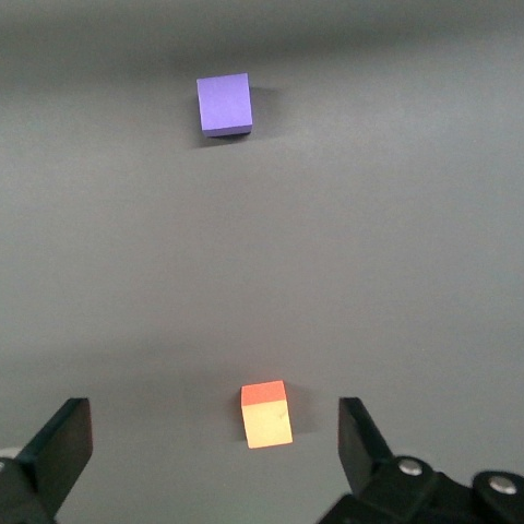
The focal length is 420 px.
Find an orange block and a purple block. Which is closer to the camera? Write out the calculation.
Orange block: at (264, 401), depth ≈ 57.4 cm
Purple block: at (223, 95), depth ≈ 51.2 cm
Depths: 51.2 < 57.4
Closer to the camera: purple block
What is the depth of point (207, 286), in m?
0.601
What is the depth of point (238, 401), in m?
0.627
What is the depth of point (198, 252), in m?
0.594
